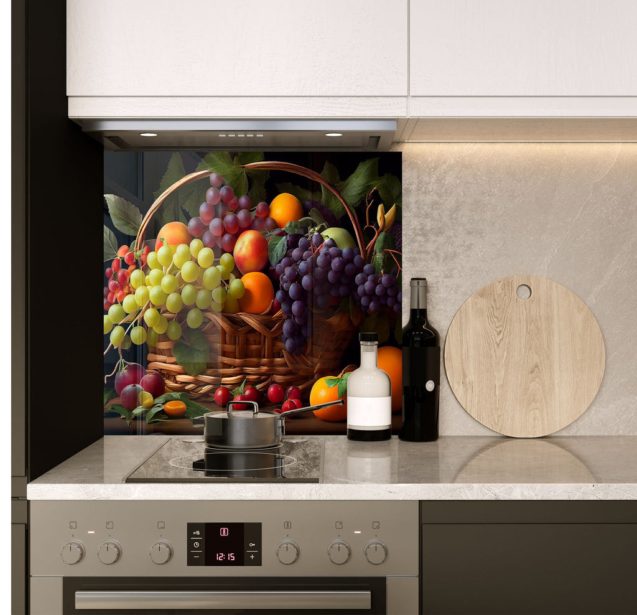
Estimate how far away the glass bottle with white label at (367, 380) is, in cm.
165.5
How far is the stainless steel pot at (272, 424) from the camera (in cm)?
154.0
